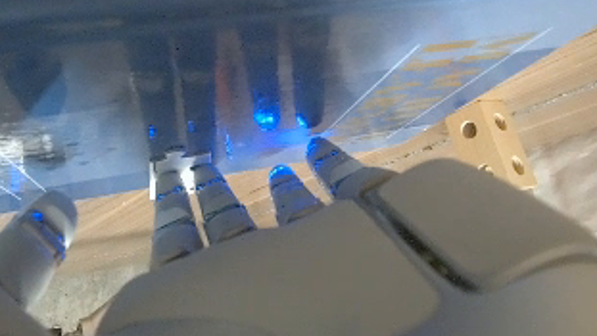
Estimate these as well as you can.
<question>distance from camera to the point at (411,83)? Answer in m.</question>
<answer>Close to 0.169 m.</answer>
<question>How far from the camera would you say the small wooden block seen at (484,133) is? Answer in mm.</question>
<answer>Somewhere near 314 mm.</answer>
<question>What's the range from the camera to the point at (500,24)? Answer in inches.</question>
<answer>It's 5.5 in away.</answer>
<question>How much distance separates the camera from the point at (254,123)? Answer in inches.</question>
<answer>Around 5.9 in.</answer>
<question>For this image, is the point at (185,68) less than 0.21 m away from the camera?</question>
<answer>Yep.</answer>
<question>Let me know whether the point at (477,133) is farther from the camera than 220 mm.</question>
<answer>Yep.</answer>
